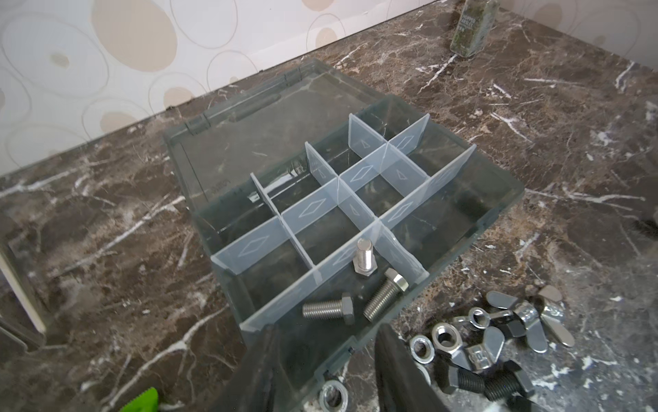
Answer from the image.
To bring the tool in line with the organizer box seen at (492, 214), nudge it right.
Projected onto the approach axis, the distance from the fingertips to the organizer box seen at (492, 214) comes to 132 mm.
